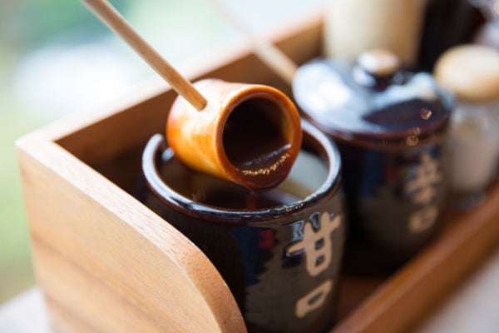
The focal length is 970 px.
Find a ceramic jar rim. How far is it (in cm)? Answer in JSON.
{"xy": [244, 214], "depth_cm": 40.5}
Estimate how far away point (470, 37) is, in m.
0.621
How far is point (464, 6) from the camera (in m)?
0.590
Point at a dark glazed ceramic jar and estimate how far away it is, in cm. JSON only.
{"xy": [381, 150], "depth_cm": 47.5}
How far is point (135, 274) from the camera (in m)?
0.412
